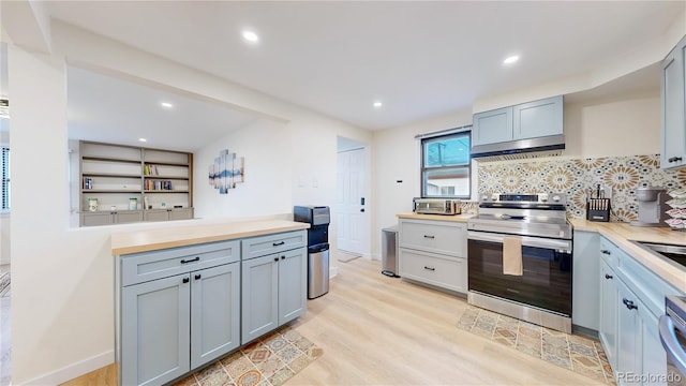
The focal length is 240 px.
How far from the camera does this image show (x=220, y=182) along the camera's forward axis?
484cm

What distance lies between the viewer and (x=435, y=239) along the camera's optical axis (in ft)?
9.36

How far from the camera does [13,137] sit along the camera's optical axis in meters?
1.42

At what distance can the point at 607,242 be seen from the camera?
1.68 m

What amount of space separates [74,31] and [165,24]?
0.64 m

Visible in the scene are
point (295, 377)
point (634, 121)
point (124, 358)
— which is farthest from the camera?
point (634, 121)

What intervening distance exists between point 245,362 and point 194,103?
2.97 metres

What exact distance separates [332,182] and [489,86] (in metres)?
2.21

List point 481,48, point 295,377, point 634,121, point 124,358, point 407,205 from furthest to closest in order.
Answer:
point 407,205, point 634,121, point 481,48, point 295,377, point 124,358

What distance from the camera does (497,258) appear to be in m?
2.35

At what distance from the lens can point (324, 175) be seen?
339 centimetres

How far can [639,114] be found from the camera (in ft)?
7.29

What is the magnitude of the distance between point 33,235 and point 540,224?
12.5 ft

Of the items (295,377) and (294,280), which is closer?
(295,377)

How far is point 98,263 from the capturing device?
5.46 feet

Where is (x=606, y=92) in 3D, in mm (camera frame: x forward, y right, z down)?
(2256, 2523, -961)

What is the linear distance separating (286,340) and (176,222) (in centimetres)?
141

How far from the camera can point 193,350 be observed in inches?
59.6

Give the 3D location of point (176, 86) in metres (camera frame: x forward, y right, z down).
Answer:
(2.03, -1.44, -0.92)

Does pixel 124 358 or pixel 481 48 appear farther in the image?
pixel 481 48

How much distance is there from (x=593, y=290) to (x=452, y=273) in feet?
3.67

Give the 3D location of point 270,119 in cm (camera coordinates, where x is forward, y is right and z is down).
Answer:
(288, -89, -90)

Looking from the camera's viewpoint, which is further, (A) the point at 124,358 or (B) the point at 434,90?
(B) the point at 434,90
